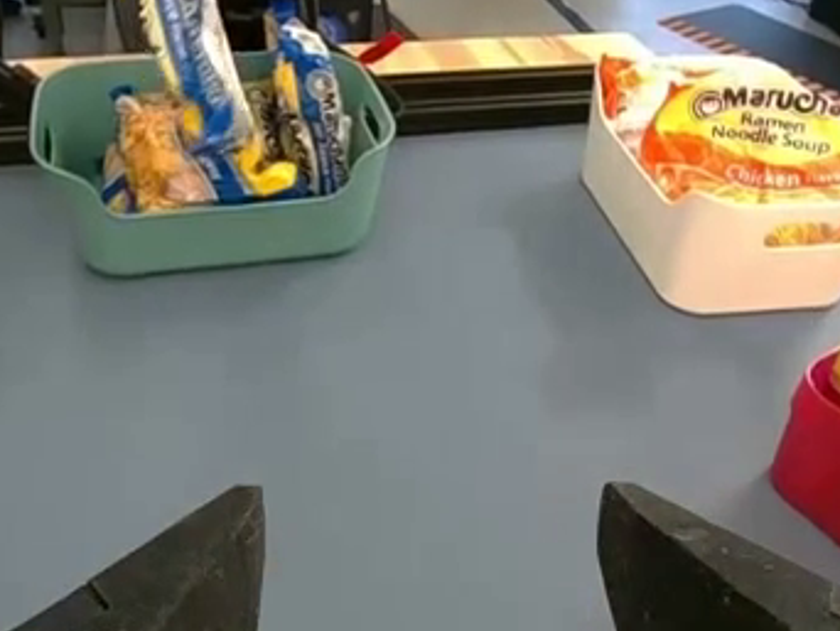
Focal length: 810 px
Identify whether the teal bin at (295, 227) is left or right of the gripper in the image. Format: JSON -> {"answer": "left"}
What distance along the pointing axis separates the jaws from the teal bin in mm? Format: JSON -> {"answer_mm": 383}
